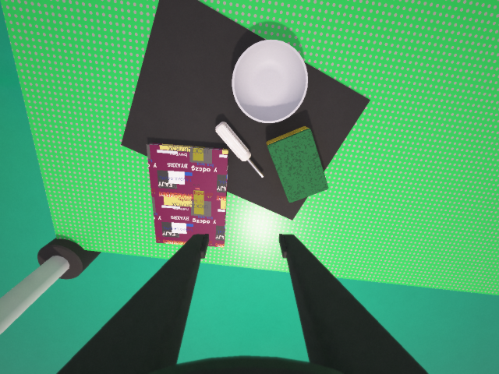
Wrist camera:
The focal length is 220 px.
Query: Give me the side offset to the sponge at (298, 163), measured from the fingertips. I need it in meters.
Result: 0.087 m to the right
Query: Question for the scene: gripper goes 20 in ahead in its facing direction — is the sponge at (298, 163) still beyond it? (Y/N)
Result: N
